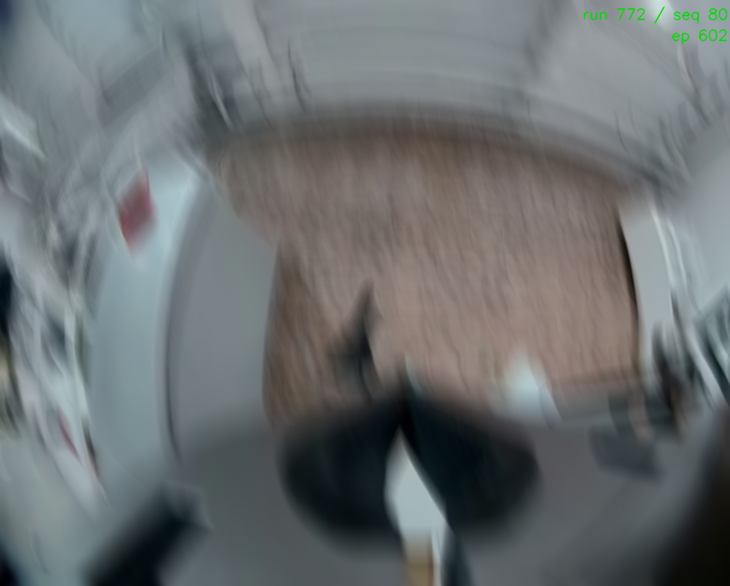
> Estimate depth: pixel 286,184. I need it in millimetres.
roughly 1134 mm
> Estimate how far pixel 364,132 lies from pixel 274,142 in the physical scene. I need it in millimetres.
roughly 618 mm
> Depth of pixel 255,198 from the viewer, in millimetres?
roughly 1145 mm
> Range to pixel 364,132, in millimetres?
roughly 1148 mm
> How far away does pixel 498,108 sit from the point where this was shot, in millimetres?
roughly 891 mm
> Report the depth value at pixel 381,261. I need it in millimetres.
roughly 980 mm
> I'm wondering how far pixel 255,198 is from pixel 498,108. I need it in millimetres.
roughly 1593 mm
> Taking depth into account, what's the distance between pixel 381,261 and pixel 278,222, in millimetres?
roughly 600 mm
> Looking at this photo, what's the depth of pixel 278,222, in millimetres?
roughly 1090 mm
